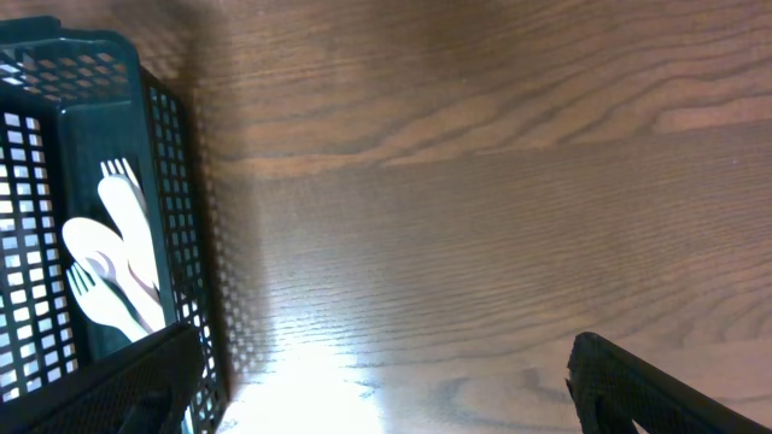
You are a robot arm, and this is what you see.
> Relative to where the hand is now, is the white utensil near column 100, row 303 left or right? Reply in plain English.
Horizontally, the white utensil near column 100, row 303 is offset from the gripper to the left.
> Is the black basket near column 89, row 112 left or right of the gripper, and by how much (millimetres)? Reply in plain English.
Measured sideways from the fingers, the position of the black basket near column 89, row 112 is 232 millimetres to the left.
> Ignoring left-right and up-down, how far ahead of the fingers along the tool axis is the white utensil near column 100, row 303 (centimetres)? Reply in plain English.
Moving straight along its axis, the tool tip reaches the level of the white utensil near column 100, row 303 after 15.9 centimetres.
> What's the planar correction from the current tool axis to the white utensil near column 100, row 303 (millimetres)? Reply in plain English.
The in-plane displacement from the gripper axis to the white utensil near column 100, row 303 amounts to 208 millimetres to the left and 106 millimetres down.
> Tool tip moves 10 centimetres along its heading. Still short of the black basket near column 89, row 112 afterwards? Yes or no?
Yes
